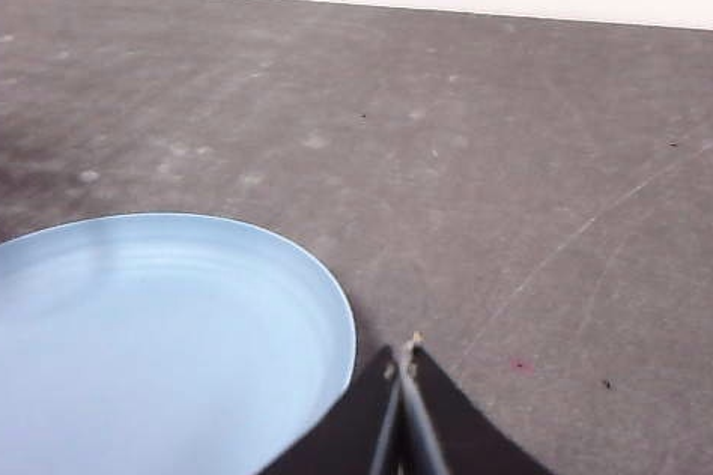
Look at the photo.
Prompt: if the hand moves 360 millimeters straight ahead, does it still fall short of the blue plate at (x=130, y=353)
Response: no

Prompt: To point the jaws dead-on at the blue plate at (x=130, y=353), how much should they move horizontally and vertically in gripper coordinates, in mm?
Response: left: 118; down: 85

